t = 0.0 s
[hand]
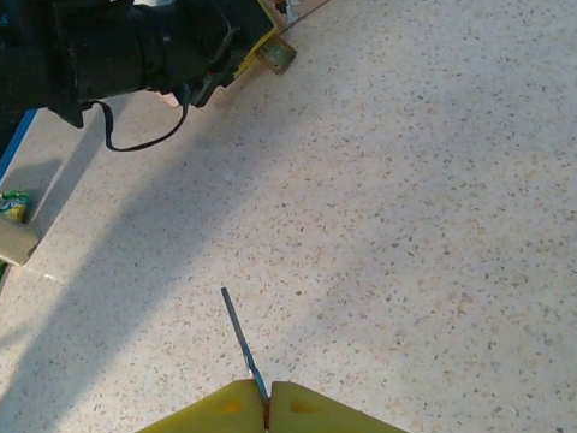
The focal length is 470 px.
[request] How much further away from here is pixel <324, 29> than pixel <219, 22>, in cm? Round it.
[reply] 9 cm more distance.
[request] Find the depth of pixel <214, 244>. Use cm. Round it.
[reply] 38 cm.
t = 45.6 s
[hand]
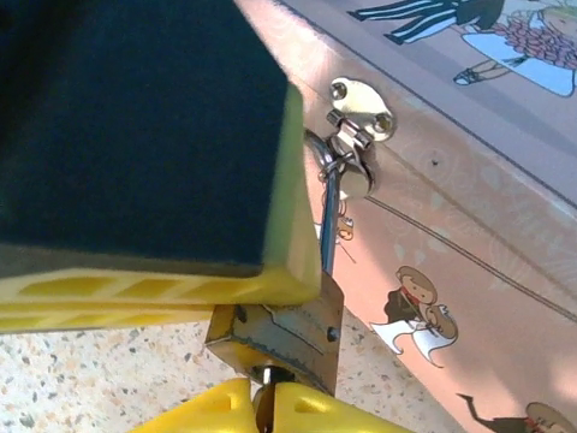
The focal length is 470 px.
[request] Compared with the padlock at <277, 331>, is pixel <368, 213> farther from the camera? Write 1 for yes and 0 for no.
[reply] 1
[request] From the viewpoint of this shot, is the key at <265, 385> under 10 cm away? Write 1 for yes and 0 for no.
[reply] 1
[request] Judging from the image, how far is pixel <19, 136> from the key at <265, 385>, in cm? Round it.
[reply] Best guess: 6 cm.
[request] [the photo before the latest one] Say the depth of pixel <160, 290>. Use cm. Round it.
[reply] Looks like 39 cm.
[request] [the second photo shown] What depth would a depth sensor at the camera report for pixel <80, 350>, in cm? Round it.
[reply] It's about 15 cm away.
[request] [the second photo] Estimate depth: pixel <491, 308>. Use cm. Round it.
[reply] I'd say 12 cm.
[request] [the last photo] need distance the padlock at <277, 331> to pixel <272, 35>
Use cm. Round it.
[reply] About 9 cm.
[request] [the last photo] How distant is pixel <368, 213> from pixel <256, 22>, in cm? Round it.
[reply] That's roughly 7 cm.
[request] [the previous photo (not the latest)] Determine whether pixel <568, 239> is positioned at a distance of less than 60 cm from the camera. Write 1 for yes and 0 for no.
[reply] 1
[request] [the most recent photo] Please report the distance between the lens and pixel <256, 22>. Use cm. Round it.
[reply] It's about 14 cm away.
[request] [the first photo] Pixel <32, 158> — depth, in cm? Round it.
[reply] 64 cm, roughly.
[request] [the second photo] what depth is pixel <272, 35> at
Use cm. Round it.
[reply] That's 14 cm.
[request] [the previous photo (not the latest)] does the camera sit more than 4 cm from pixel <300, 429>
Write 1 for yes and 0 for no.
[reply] 1
